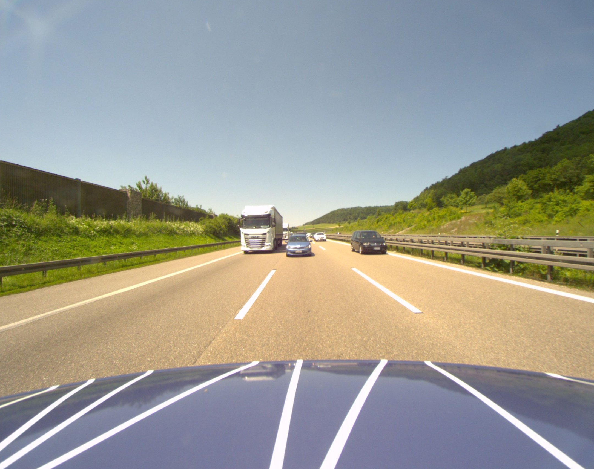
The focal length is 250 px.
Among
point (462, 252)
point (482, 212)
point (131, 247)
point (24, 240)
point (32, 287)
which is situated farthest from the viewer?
point (482, 212)

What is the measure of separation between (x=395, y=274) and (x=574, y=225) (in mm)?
33936

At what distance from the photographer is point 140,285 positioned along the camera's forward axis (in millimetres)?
8818

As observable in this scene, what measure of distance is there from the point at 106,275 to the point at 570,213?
4708 cm

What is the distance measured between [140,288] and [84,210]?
15.1 m

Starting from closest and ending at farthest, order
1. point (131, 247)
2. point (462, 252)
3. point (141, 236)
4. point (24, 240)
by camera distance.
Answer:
point (462, 252) → point (24, 240) → point (131, 247) → point (141, 236)

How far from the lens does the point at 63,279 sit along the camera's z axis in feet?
30.5

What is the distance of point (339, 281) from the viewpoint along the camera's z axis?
27.7ft

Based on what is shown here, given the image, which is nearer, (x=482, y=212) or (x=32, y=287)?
(x=32, y=287)

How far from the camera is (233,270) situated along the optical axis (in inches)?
468

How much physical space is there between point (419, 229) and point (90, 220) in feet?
211

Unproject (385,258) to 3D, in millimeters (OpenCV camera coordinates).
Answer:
(5163, 1428, 14396)

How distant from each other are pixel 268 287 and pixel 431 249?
9979mm

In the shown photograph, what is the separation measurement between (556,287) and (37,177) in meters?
24.9

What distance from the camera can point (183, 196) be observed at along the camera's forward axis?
42665 millimetres

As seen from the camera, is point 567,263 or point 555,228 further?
point 555,228

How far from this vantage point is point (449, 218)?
58.2 m

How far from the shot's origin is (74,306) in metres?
6.25

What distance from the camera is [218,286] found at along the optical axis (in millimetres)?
8226

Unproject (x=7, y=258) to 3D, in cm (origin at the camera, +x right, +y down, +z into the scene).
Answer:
(-1202, 99, 1051)

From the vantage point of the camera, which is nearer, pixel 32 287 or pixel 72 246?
pixel 32 287

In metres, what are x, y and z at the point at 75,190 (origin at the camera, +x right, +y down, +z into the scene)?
(-15.63, -3.14, 17.83)

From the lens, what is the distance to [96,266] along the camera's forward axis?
35.8 feet
